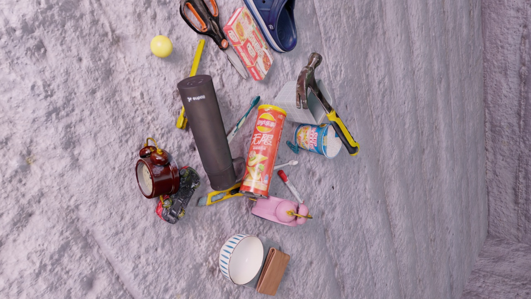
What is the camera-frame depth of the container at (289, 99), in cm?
97.5
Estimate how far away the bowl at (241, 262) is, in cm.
89.6
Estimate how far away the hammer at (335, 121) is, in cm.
95.2
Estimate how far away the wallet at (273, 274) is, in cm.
98.9
